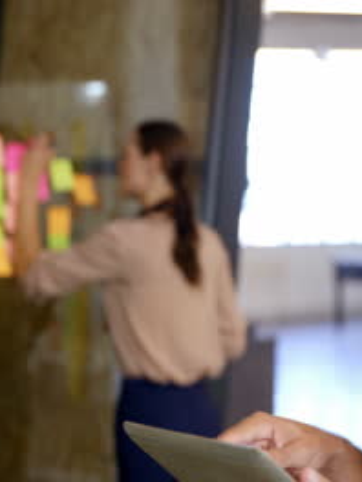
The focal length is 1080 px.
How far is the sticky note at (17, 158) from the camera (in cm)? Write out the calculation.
Endpoints: (16, 141), (16, 172)
Real size ≈ 12.9 cm
Apparent size = 172 - 141 = 31 px
Depth = focal length * real size / apparent size = 1080 * 12.9 / 31 = 449.4 cm
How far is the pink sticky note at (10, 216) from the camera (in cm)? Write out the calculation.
Endpoints: (11, 203), (9, 234)
Real size ≈ 12.2 cm
Apparent size = sqrt((11 - 9)^2 + (234 - 203)^2) = 31 px
Depth = focal length * real size / apparent size = 1080 * 12.2 / 31 = 425.0 cm
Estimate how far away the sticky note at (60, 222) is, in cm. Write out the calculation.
Endpoints: (58, 204), (58, 235)
Real size ≈ 12.9 cm
Apparent size = 235 - 204 = 31 px
Depth = focal length * real size / apparent size = 1080 * 12.9 / 31 = 449.4 cm
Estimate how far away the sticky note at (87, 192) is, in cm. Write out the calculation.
Endpoints: (85, 173), (85, 207)
Real size ≈ 14.2 cm
Apparent size = 207 - 173 = 34 px
Depth = focal length * real size / apparent size = 1080 * 14.2 / 34 = 451.1 cm
